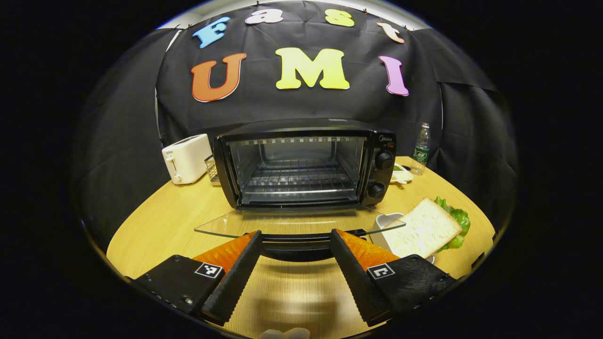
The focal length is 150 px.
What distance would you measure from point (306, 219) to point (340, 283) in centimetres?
17.4

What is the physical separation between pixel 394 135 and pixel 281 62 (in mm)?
641

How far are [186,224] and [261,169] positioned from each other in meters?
0.275

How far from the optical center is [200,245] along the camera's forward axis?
0.223 metres

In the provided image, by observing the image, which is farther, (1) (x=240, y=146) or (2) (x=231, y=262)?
(1) (x=240, y=146)

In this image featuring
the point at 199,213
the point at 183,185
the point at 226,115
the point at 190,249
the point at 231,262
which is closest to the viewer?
the point at 231,262

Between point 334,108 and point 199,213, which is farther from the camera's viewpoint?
point 334,108

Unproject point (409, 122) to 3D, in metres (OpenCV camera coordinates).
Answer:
(0.625, -0.332, 0.641)

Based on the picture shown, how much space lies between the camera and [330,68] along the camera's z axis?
1.764 feet

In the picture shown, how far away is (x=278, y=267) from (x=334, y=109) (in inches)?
26.69

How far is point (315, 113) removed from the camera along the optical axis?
2.020ft

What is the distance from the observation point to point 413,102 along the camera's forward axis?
585 mm

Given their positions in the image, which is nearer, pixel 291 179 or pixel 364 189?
pixel 364 189

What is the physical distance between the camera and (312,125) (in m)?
0.257

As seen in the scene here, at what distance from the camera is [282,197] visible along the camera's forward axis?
12.84 inches

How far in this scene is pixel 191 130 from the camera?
0.598 m

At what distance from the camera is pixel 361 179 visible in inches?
11.02

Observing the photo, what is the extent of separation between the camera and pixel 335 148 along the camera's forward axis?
447 mm

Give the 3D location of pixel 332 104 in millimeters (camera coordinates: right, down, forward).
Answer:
(151, -356, 603)

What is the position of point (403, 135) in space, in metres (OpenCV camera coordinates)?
(0.589, -0.244, 0.677)

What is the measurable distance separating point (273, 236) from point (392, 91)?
86.9cm

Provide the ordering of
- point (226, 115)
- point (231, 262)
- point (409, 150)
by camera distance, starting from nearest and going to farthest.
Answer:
point (231, 262)
point (226, 115)
point (409, 150)

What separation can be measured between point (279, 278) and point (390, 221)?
9.09 inches
